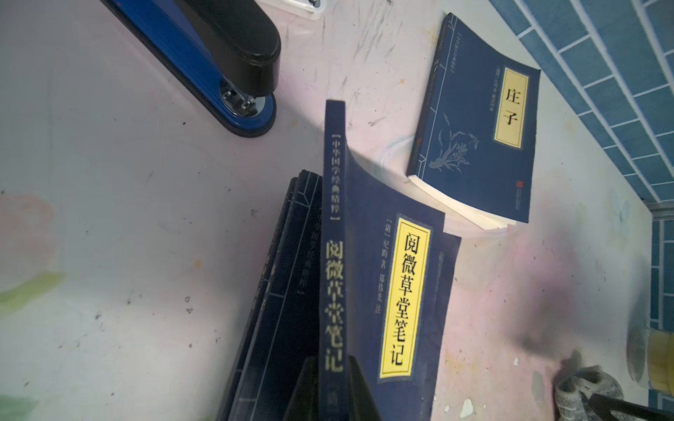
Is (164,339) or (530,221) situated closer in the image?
(164,339)

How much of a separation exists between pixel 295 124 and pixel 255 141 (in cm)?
3.4

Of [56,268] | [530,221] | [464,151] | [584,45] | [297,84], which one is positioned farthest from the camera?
[584,45]

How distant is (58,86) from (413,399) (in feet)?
0.836

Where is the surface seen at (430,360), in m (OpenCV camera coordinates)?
(0.065, 0.082, 0.153)

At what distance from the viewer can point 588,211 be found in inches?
16.01

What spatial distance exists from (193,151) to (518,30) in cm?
47.9

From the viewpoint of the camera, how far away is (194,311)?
14.4cm

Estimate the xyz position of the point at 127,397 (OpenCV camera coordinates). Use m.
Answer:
(-0.110, 0.088, 0.128)

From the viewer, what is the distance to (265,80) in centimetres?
12.3

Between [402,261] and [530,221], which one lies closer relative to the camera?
[402,261]

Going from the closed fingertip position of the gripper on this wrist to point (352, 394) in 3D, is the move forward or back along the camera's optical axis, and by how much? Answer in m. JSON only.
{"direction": "back", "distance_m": 0.026}

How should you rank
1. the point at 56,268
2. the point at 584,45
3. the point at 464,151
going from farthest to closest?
1. the point at 584,45
2. the point at 464,151
3. the point at 56,268

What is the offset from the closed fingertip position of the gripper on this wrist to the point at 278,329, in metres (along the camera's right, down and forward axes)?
(-0.027, 0.001, 0.028)

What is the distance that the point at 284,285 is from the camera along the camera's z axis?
126mm

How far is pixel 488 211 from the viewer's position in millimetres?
235

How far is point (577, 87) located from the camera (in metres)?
0.399

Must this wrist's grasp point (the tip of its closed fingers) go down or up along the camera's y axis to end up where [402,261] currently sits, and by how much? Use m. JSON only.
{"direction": "up", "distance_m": 0.029}

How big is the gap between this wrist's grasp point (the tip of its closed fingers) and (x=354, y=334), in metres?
0.024

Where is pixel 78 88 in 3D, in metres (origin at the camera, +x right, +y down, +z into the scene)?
(-0.134, -0.068, 0.126)

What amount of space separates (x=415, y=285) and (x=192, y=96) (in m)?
0.180

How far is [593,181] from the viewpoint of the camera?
16.54 inches

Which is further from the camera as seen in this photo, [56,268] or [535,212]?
[535,212]

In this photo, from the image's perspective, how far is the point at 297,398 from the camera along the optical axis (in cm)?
6.9

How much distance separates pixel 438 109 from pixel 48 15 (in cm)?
27.8

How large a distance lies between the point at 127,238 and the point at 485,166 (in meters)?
0.302

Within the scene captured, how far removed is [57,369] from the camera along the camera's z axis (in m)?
0.117
